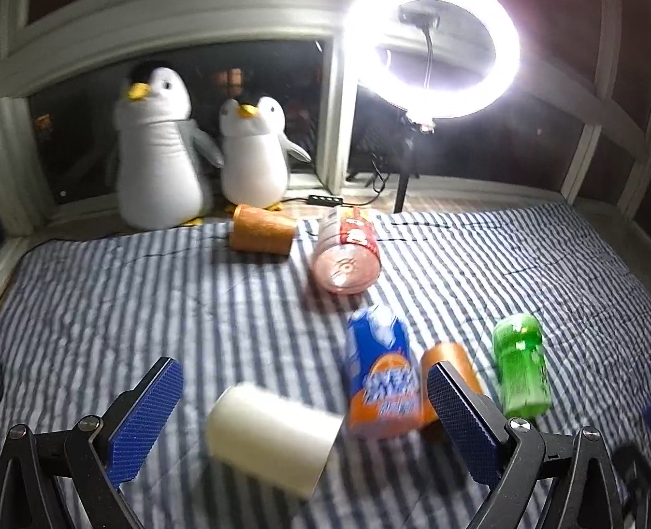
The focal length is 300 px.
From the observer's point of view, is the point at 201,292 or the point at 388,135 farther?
the point at 388,135

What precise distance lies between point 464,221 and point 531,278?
0.587 ft

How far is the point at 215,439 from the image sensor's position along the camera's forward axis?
193 millimetres

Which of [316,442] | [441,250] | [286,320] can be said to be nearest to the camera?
[316,442]

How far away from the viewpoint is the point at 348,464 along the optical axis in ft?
0.754

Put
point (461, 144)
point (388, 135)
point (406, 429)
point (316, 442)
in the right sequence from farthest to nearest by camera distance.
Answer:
point (461, 144), point (388, 135), point (406, 429), point (316, 442)

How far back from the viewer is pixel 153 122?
35.4cm

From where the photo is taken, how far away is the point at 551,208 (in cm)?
60.4

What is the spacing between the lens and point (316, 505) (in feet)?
0.648

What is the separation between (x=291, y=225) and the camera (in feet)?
1.337

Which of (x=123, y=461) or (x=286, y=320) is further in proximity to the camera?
(x=286, y=320)

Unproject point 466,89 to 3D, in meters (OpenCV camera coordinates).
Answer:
(0.239, -0.291, 0.393)

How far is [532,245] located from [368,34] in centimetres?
51.4

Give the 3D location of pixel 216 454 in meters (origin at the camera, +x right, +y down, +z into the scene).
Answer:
(-0.088, 0.158, 0.199)

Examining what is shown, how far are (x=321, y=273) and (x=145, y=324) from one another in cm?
23.3

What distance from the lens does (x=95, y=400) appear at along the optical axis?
229 mm

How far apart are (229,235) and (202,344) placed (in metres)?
0.193

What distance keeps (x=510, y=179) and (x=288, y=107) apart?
2.225ft

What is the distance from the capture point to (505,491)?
1.67 inches

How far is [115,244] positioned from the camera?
406 mm

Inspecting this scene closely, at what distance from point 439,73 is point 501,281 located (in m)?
0.398

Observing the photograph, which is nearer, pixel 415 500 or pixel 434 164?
pixel 415 500

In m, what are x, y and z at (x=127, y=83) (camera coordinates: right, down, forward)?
(-0.292, -0.280, 0.314)
